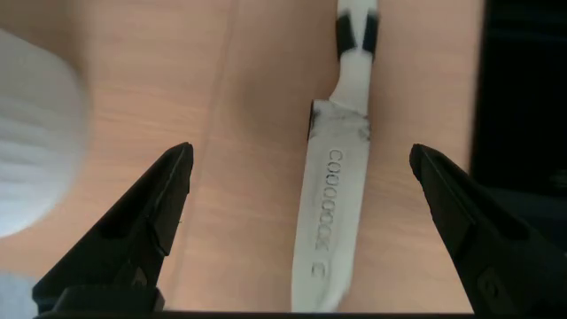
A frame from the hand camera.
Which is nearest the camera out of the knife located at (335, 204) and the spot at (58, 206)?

The knife located at (335, 204)

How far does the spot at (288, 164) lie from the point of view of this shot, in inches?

About 9.1in

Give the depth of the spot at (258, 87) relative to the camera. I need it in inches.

About 9.7in

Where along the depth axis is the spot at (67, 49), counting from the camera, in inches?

About 10.6in

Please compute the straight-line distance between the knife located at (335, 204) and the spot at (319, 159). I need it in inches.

About 1.4in

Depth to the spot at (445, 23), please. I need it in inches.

About 9.5in

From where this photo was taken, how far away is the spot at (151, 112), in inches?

About 9.8in

